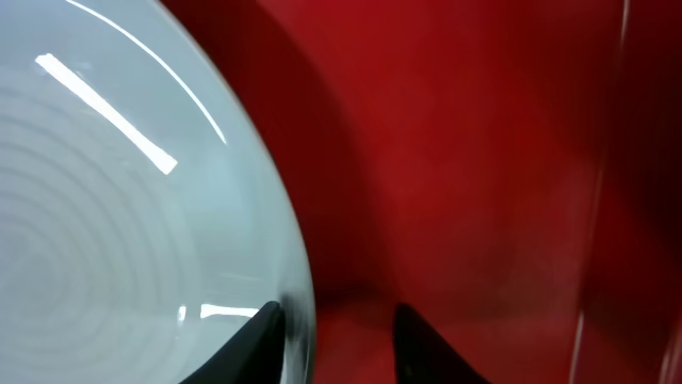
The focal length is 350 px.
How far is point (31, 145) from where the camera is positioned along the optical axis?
9.8 cm

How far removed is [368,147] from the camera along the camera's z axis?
9.0 centimetres

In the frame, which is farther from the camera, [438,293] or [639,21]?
[438,293]

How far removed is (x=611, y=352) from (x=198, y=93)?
0.424ft

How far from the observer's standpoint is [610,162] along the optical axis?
0.273ft

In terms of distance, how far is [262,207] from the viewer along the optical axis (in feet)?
0.312

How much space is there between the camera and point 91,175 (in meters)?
0.098

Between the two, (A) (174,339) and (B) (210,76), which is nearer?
(B) (210,76)

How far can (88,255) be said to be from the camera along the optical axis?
0.344 ft

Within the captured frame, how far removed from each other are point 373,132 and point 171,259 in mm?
69

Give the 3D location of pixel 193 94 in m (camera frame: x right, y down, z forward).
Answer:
(-0.038, -0.025, 0.090)

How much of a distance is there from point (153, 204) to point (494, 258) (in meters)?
0.097

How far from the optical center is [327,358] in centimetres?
10.7

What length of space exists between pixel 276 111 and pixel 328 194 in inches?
1.01

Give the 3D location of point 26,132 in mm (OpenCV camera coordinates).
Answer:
(-88, -17, 97)

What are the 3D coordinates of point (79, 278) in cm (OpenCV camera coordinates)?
(-8.1, 2.7, 10.7)

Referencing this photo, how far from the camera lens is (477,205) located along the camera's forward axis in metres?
0.091

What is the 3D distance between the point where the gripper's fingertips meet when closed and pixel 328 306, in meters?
0.008

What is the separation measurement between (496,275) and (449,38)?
63mm

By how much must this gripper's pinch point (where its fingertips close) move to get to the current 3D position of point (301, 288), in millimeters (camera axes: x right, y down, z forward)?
(-10, -7, 3)

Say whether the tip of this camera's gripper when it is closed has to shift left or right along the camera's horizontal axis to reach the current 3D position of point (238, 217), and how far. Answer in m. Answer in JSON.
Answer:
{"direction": "left", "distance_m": 0.027}

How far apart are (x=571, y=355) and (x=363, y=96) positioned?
9.5 cm

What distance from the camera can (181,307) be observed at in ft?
0.345
